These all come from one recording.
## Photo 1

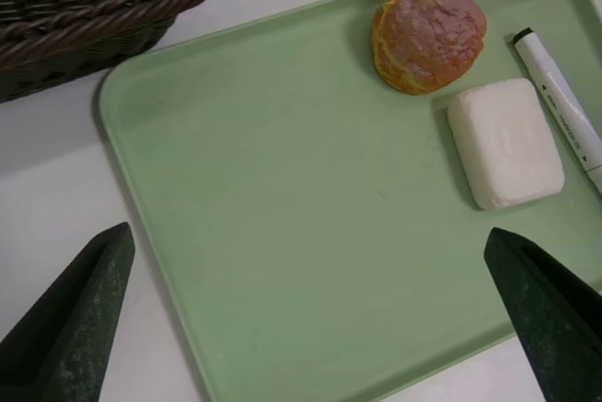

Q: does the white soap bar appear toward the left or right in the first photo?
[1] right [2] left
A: [1]
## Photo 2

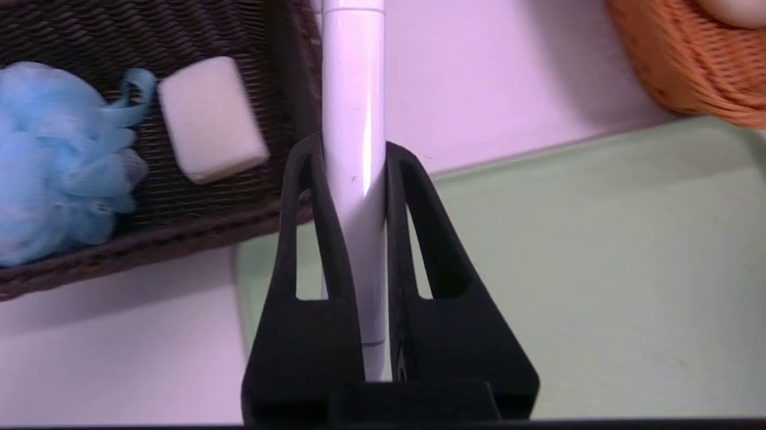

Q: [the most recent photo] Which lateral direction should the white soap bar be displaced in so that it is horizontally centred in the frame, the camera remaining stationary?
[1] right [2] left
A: [1]
